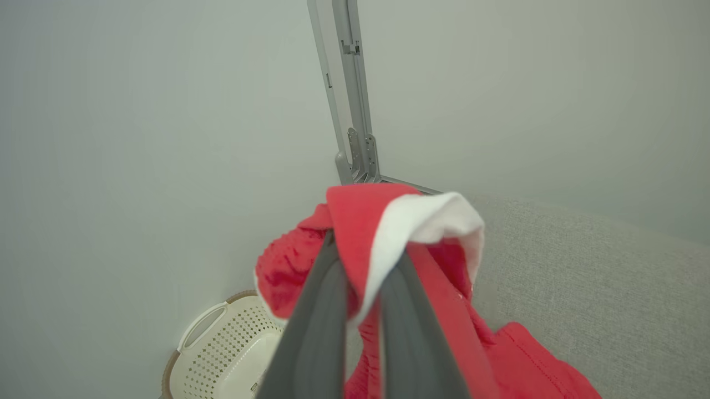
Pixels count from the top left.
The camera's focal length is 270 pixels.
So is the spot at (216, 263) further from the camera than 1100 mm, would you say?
nope

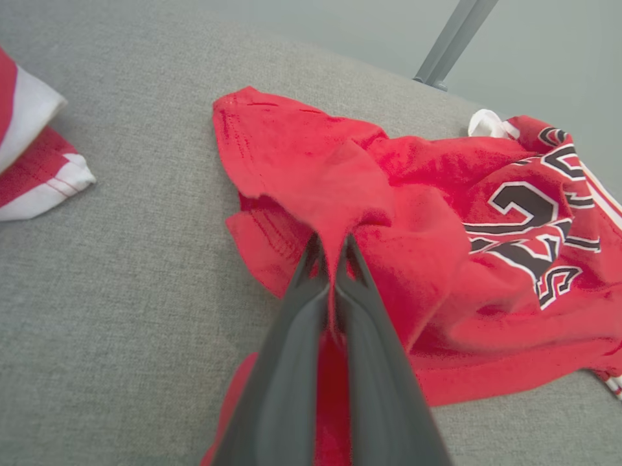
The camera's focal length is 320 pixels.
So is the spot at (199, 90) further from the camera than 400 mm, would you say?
nope

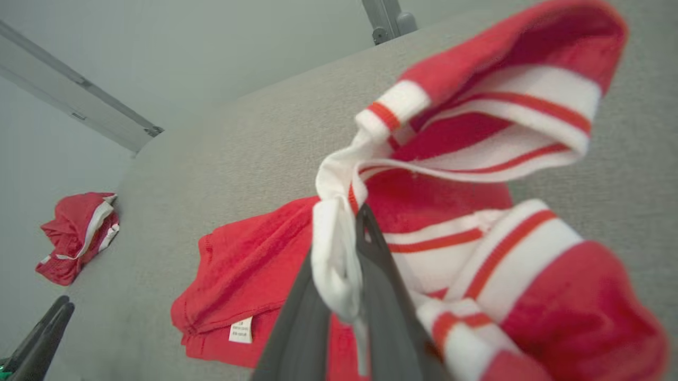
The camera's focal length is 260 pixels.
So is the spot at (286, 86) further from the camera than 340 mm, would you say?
yep

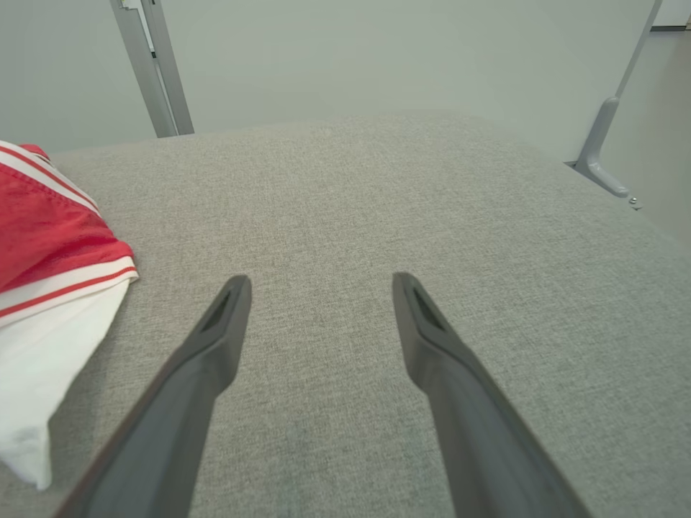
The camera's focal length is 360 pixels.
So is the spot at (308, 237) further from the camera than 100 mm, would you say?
yep

